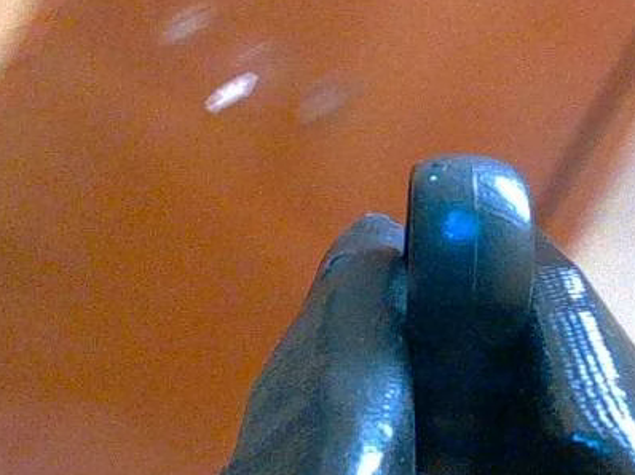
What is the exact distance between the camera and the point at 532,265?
0.066 meters

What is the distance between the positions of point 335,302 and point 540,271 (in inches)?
0.89

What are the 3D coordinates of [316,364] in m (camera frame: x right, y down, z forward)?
(0.000, 0.012, 0.062)

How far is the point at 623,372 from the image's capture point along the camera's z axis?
0.197ft

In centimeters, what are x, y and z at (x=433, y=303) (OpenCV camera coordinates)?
(1.2, 0.7, 6.6)

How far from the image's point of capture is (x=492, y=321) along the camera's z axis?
0.215ft

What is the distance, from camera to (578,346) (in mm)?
61

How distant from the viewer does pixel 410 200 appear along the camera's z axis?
71 millimetres

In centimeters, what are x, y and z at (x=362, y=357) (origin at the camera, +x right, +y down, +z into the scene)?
(0.4, 1.1, 6.1)

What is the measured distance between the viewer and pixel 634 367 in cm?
6.1

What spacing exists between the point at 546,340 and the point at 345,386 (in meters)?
0.021

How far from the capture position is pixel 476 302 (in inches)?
2.57

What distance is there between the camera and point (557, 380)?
0.060 meters

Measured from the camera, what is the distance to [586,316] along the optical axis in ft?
0.209
